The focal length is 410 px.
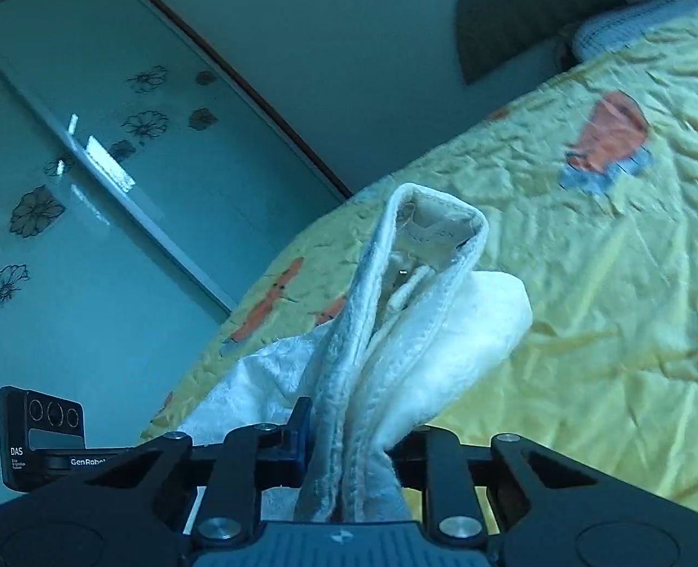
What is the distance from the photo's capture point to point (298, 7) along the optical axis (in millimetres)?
1286

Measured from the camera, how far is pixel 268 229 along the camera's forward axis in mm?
1447

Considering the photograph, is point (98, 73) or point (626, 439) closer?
point (626, 439)

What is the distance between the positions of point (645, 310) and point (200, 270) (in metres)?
1.198

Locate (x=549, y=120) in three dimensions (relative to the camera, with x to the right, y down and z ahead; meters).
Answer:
(0.255, -0.212, 0.452)

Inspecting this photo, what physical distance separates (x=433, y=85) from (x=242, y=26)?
31.93 inches

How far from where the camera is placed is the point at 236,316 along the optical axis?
30.78 inches

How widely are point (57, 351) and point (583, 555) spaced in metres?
1.171

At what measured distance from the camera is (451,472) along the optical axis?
2.87 inches

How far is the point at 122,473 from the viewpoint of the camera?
0.227 feet

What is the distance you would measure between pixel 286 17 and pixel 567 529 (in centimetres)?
168.4

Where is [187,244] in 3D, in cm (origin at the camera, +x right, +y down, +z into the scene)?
(-50.4, -12.8, 121.5)

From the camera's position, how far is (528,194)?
1.156 ft

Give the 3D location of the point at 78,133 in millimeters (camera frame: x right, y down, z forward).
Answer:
(-857, -500, 1050)

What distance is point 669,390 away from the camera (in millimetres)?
133

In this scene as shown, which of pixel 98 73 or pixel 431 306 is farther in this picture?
pixel 98 73

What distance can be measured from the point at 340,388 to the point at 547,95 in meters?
0.615

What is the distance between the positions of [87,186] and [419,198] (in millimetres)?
1278

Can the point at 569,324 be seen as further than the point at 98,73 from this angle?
No

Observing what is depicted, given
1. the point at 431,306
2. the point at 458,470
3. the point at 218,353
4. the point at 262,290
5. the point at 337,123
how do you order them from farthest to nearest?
the point at 337,123
the point at 262,290
the point at 218,353
the point at 431,306
the point at 458,470

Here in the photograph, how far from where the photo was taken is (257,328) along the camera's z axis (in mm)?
633

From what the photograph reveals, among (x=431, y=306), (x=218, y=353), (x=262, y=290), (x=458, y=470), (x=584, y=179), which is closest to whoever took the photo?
(x=458, y=470)

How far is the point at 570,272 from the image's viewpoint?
237 millimetres
